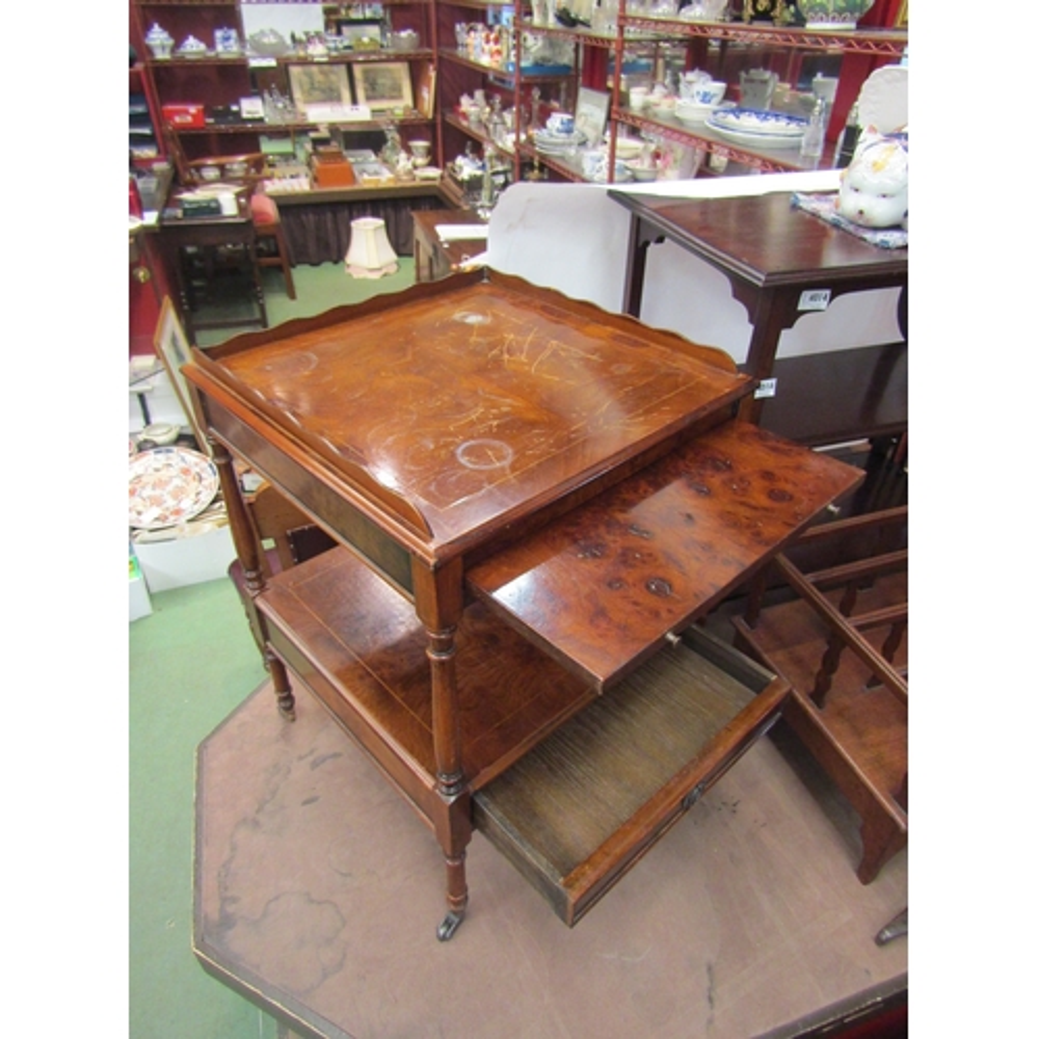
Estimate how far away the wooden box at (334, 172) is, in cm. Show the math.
Edge pixels: (312, 176), (354, 173)
Actual size ≈ 26.4 cm
Size in pixels = √((354 − 312)² + (176 − 173)²) = 42 px
Focal length ≈ 690 px
Depth = focal length × actual size / size in pixels = 690 × 26.4 / 42 = 433.7 cm
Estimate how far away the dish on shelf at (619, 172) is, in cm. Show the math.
Edge pixels: (589, 176), (631, 172)
Actual size ≈ 13.4 cm
Size in pixels = √((631 − 589)² + (176 − 172)²) = 42 px
Depth = focal length × actual size / size in pixels = 690 × 13.4 / 42 = 220.1 cm
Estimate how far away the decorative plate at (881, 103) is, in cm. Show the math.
Edge pixels: (885, 65), (885, 134)
Actual size ≈ 13.0 cm
Size in pixels = 134 − 65 = 69 px
Depth = focal length × actual size / size in pixels = 690 × 13.0 / 69 = 130.0 cm
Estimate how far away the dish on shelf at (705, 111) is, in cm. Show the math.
Edge pixels: (675, 99), (732, 104)
Actual size ≈ 14.3 cm
Size in pixels = √((732 − 675)² + (104 − 99)²) = 57 px
Depth = focal length × actual size / size in pixels = 690 × 14.3 / 57 = 173.1 cm
